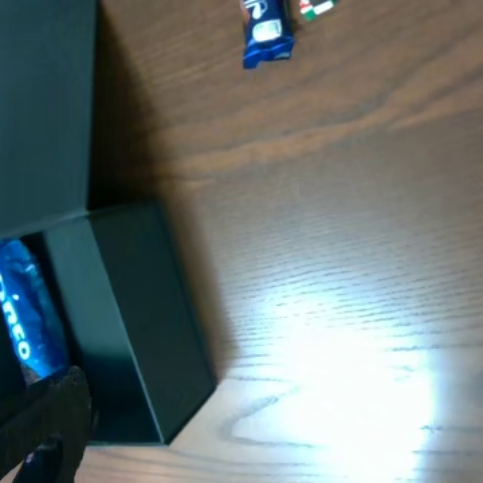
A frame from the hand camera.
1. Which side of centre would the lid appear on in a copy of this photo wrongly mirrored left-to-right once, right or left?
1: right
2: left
1
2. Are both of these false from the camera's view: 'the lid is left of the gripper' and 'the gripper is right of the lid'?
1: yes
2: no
2
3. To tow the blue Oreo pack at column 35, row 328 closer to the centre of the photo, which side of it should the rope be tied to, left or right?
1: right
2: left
1
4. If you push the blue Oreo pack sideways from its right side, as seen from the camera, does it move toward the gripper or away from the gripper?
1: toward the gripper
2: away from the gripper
2
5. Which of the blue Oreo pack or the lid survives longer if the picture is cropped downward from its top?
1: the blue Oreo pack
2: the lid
1
